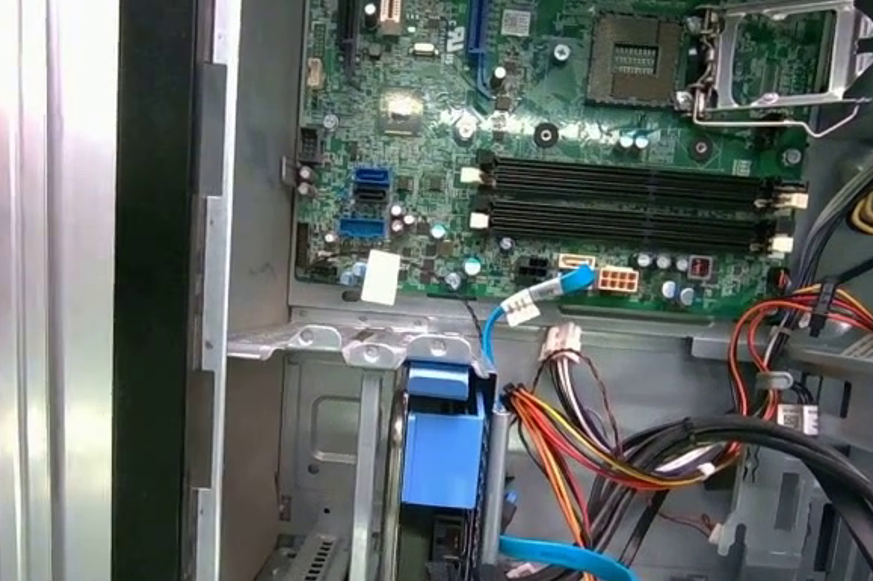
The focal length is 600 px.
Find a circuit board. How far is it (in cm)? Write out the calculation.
Pixel: (402, 106)
Opposite edges: (302, 128), (801, 161)
Size in pixels = sqrt((801 - 302)^2 + (161 - 128)^2) = 500 px
Actual size ≈ 24.2 cm
Distance = focal length * actual size / size in pixels = 600 * 24.2 / 500 = 29.0 cm
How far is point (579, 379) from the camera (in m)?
0.313
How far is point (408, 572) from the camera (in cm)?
17.8
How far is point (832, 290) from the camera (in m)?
0.259
